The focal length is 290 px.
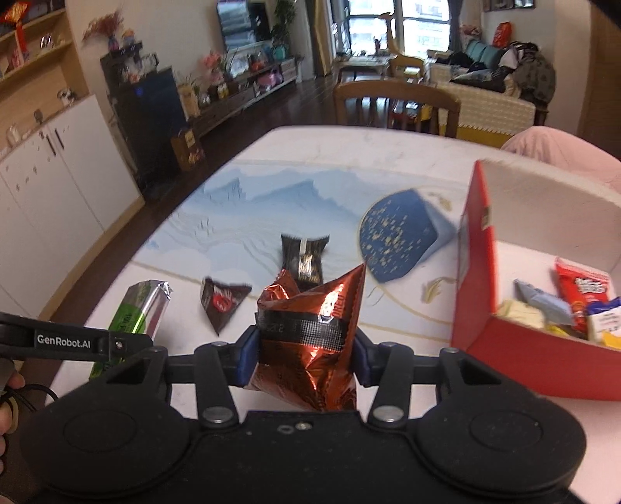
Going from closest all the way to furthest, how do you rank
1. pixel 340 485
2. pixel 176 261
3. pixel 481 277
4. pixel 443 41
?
pixel 340 485, pixel 481 277, pixel 176 261, pixel 443 41

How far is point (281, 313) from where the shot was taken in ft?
0.40

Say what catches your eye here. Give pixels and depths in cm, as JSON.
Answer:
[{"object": "black packet", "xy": [305, 260], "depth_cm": 30.7}, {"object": "dark triangular packet", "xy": [221, 302], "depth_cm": 28.0}, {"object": "red box", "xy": [477, 295], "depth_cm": 18.9}, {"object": "crinkled orange-brown packet", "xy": [311, 337], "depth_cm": 11.6}]

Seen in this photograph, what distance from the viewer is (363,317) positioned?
28.2 cm

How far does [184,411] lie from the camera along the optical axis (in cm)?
23.1

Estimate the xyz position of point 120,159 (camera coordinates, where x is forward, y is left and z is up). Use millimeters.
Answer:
(1664, 1313, 749)

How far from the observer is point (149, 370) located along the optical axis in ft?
0.24

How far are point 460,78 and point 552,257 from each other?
1962mm

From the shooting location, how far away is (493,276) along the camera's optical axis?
0.16 meters

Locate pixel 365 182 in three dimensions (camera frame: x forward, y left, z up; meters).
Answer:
(0.440, -0.096, 0.130)

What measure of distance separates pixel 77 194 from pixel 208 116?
4.805 ft

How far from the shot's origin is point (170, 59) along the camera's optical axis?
206.3 centimetres

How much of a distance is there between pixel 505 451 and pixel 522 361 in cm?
17.5

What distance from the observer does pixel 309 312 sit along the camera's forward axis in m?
0.12

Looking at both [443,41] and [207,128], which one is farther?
[443,41]

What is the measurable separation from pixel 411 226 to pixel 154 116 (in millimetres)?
2225

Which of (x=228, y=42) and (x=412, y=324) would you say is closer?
(x=412, y=324)

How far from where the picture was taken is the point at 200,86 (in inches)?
99.16
